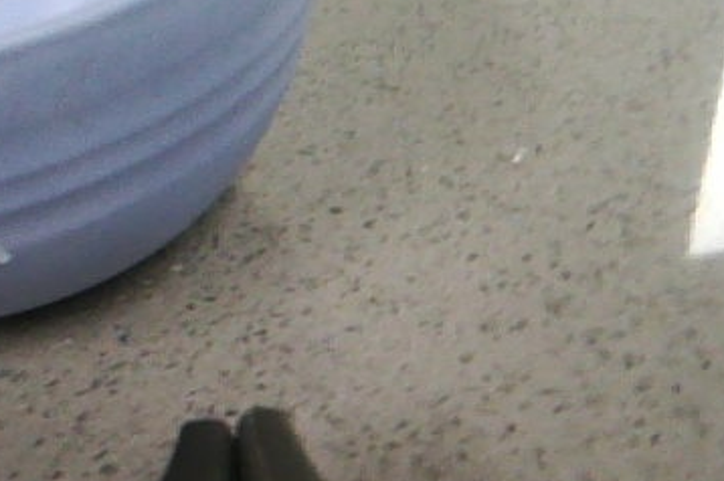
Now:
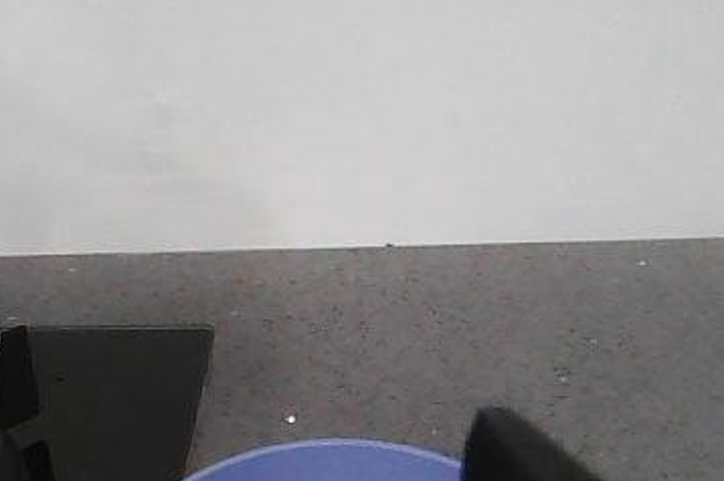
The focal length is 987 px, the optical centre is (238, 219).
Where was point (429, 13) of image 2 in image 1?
out of view
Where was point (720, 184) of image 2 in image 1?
out of view
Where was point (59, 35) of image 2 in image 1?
out of view
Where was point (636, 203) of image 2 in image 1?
out of view
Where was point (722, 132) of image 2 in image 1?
out of view
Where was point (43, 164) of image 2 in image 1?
out of view
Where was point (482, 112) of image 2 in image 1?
out of view
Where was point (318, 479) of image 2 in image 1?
out of view
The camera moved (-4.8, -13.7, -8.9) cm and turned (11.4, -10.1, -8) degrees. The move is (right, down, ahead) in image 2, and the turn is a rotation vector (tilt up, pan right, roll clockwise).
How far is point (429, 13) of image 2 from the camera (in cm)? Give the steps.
Match in image 1: out of view, so can't triangulate
Depth ≈ 57.2 cm
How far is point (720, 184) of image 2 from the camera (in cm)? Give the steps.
Match in image 1: out of view, so can't triangulate
Depth ≈ 60.3 cm
